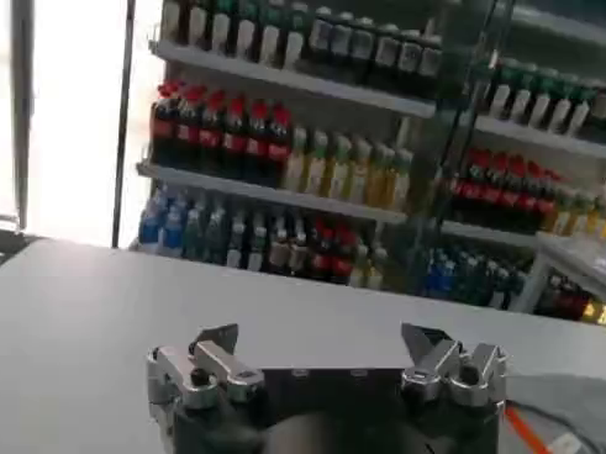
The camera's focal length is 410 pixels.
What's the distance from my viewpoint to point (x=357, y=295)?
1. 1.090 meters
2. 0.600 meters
2
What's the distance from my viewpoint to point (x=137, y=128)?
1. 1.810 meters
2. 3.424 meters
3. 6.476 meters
1
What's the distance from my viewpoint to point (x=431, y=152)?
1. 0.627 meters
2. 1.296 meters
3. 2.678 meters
2
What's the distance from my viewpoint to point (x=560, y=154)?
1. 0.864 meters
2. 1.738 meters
2
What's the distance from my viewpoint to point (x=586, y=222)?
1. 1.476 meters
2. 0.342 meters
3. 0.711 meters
1
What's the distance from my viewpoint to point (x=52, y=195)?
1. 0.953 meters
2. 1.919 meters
2
